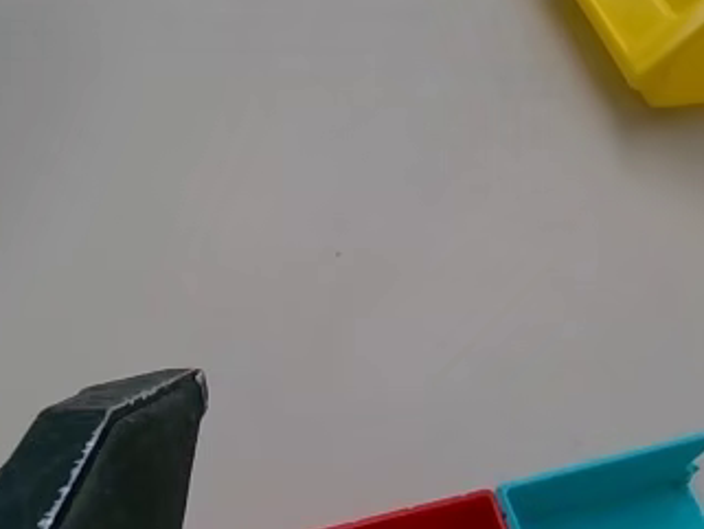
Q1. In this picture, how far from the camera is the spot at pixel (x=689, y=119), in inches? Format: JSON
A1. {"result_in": 13.7}

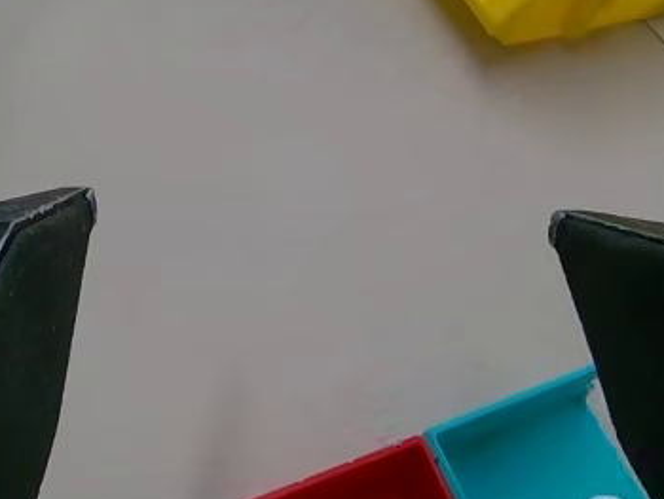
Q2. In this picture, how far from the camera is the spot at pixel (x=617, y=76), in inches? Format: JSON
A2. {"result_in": 13.6}

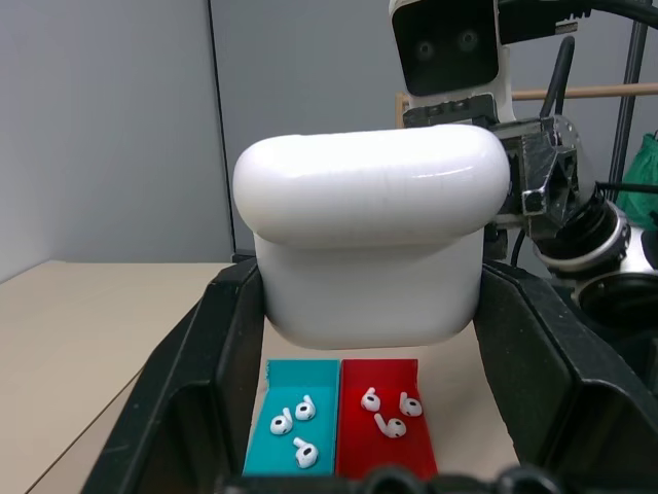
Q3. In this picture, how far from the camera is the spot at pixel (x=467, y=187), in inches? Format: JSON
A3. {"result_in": 2.8}

